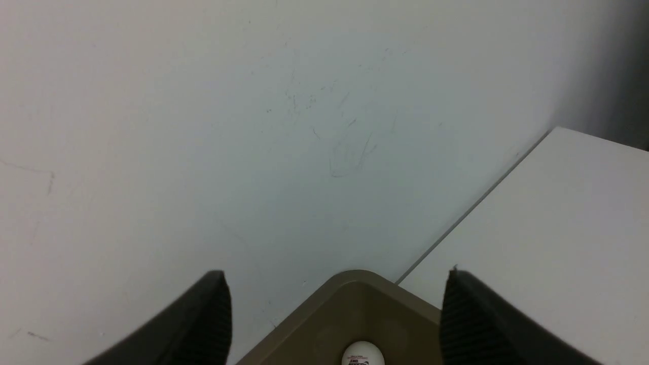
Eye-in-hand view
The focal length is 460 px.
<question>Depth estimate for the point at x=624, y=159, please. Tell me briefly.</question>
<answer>Close to 69.0 cm.</answer>
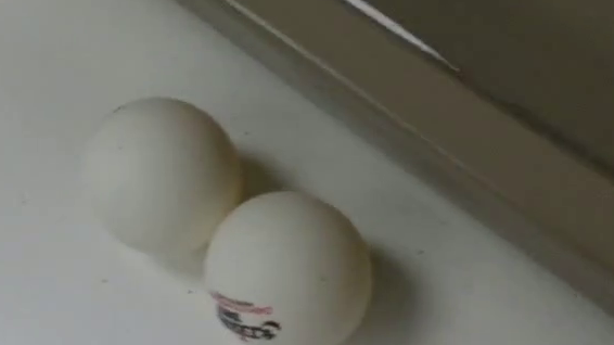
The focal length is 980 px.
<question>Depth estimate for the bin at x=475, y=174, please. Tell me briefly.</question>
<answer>Close to 17.5 cm.</answer>
